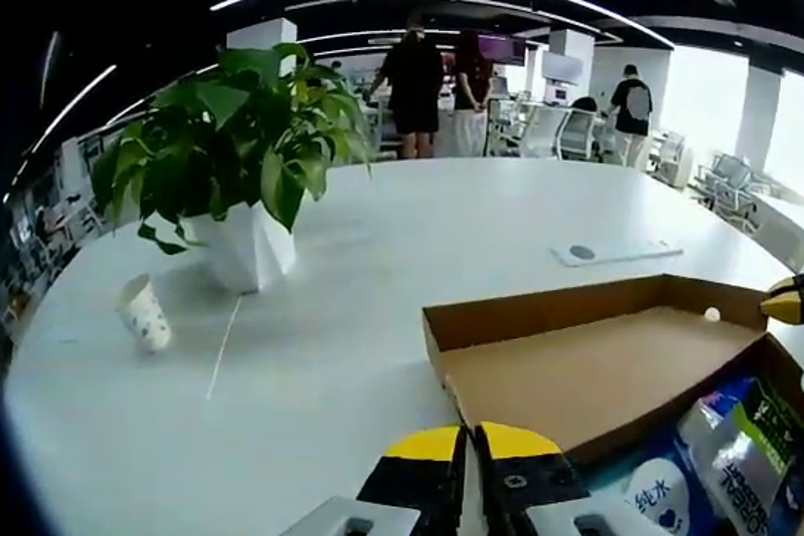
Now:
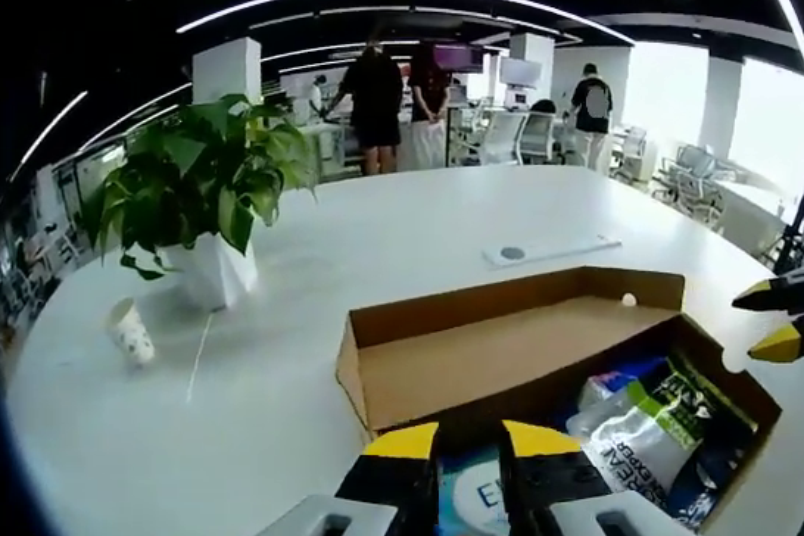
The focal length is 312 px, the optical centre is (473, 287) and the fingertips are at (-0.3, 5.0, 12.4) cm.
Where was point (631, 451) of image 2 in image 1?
[743, 478]
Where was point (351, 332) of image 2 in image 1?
[429, 332]
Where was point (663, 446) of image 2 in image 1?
[764, 472]
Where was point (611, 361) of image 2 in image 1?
[715, 381]
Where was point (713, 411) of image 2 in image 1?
[793, 434]
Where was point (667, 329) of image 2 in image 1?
[757, 349]
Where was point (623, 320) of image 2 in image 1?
[711, 336]
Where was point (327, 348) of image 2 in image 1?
[379, 345]
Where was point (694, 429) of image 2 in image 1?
[784, 452]
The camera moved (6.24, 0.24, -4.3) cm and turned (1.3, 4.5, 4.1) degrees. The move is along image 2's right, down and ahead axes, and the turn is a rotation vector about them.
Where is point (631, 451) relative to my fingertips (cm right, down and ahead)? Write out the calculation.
Match in image 1: (743, 478)
Lens distortion: too large to triangulate
Depth by eye ≈ 15.9 cm
Right of the camera ≈ 10.1 cm
Down from the camera ≈ 10.4 cm
From the fingertips = (right, down, depth) - fingertips = (10.1, 10.4, 15.9) - (-0.3, 5.0, 12.4) = (10.4, 5.4, 3.5) cm
Would the fingertips close on that exact spot? no
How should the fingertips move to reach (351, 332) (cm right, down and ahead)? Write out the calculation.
Match in image 1: (429, 332)
Lens distortion: too large to triangulate
Depth by eye ≈ 26.7 cm
Right of the camera ≈ -11.1 cm
Down from the camera ≈ 4.0 cm
From the fingertips = (right, down, depth) - fingertips = (-11.1, 4.0, 26.7) - (-0.3, 5.0, 12.4) = (-10.8, -1.0, 14.3) cm
Would the fingertips close on that exact spot? no
